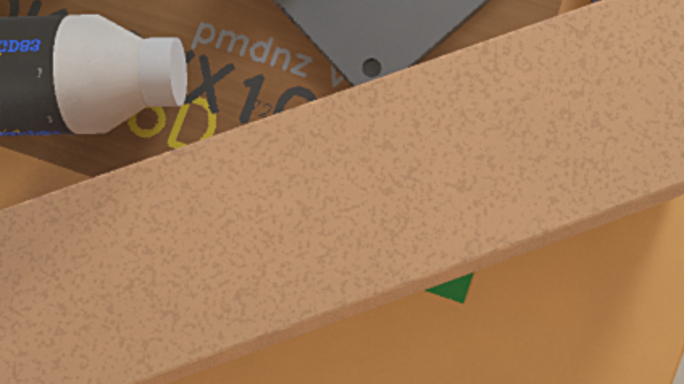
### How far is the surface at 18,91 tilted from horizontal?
29°

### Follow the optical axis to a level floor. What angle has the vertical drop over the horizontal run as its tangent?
81°

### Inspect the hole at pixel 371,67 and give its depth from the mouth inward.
0.5 cm

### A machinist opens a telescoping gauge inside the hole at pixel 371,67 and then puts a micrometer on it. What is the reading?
0.9 cm

